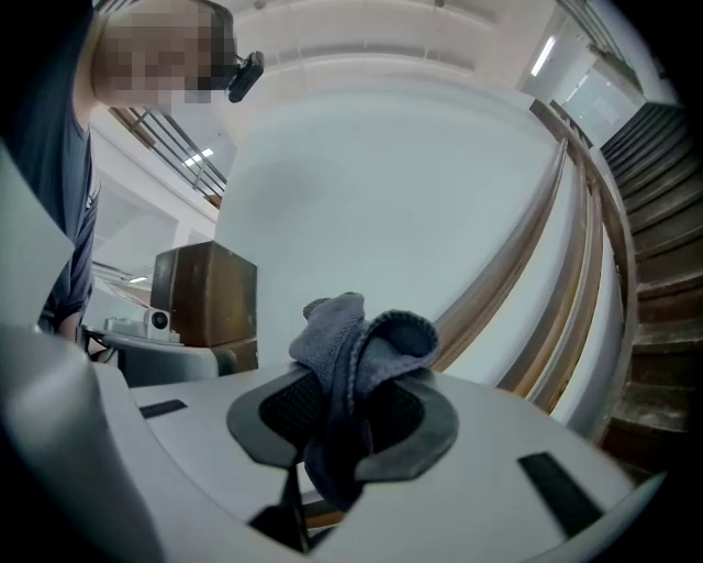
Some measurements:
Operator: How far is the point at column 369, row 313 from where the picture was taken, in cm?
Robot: 31.0 centimetres, roughly.
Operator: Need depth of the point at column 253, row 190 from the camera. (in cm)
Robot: Around 37.9 centimetres.
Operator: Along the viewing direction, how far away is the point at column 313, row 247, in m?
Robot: Depth: 0.342 metres.
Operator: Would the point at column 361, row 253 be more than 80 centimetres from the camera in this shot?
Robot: no
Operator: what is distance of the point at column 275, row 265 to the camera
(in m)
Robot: Estimated at 0.336 metres.
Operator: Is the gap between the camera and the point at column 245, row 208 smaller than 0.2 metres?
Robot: no
